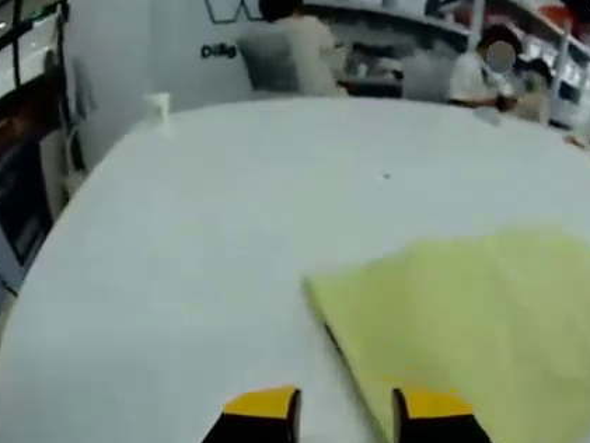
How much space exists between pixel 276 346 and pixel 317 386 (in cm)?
4.0

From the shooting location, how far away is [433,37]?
2.355m

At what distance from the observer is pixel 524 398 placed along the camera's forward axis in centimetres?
12.8

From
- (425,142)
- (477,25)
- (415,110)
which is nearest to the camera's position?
(425,142)

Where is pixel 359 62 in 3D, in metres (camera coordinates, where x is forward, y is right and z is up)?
(2.412, 0.524, 1.471)

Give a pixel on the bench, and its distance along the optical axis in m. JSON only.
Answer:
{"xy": [170, 246], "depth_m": 0.284}

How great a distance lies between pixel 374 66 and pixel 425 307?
2599 mm

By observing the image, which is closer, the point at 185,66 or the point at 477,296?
the point at 477,296

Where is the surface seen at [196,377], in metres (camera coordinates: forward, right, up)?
(0.169, -0.068, -0.098)

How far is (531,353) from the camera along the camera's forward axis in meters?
0.155

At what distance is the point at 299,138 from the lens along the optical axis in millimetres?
539

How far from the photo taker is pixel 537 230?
0.967 feet

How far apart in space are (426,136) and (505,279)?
1.467 feet

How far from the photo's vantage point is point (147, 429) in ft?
0.443

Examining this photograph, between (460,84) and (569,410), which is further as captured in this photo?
(460,84)

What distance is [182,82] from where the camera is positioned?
215.2cm

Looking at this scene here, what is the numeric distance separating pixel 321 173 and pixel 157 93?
2300 mm

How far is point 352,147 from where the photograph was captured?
1.627ft
